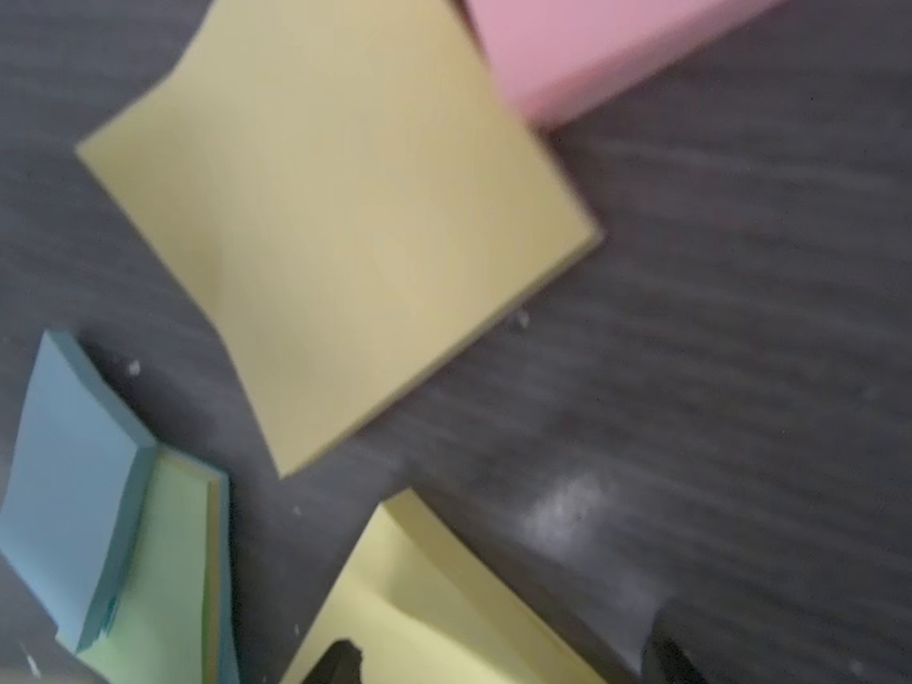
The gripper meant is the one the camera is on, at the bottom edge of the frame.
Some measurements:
the curled yellow page at (327, 174) vertical offset from gripper line, tool frame (mm; use signs: + is down) = -73
L/R of the curled yellow page at (327, 174) w.r.t. gripper = left
gripper advance to level with the curled yellow page at (327, 174) (mm) = 32
